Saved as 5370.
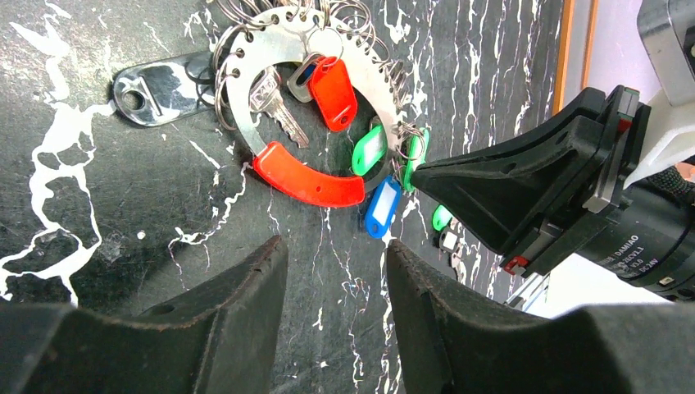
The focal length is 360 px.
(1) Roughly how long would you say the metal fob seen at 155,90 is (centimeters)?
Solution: My estimate is 3.9 cm.
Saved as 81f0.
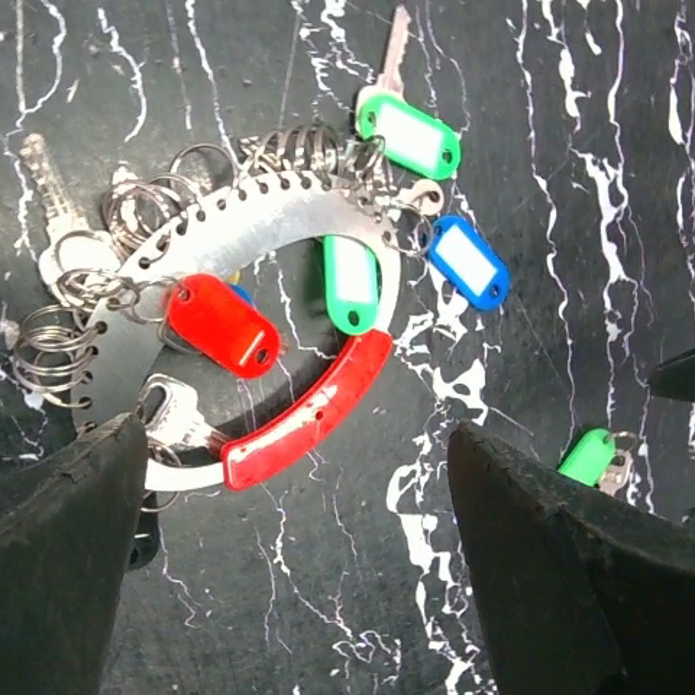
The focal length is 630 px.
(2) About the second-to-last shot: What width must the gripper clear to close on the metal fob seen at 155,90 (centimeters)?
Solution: Close to 2.3 cm.
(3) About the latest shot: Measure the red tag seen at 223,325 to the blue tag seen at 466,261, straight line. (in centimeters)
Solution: roughly 11.1 cm
